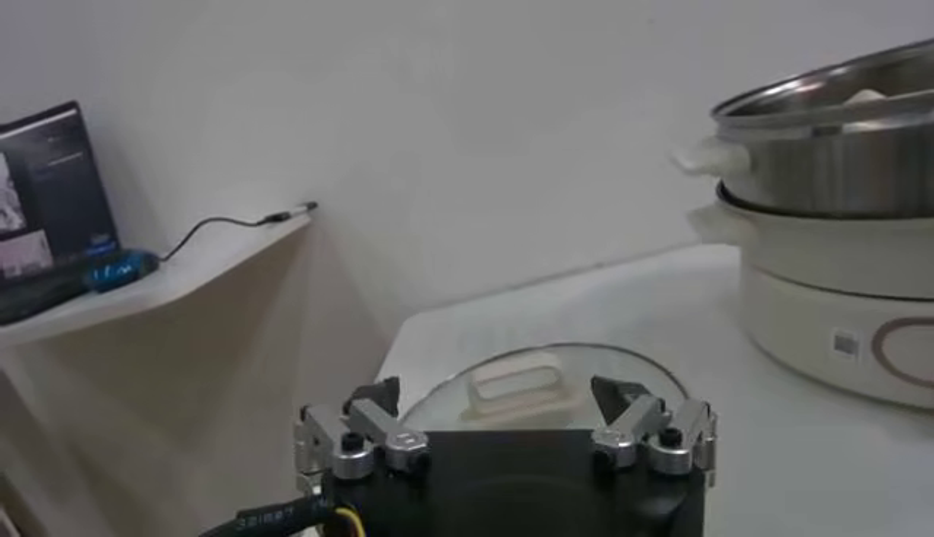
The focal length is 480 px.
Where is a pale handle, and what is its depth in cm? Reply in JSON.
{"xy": [715, 156], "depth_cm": 37.7}
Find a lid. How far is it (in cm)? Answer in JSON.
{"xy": [523, 390], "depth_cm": 42.3}
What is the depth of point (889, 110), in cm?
26.9
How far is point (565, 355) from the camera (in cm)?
53.5
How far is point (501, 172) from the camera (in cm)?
72.0
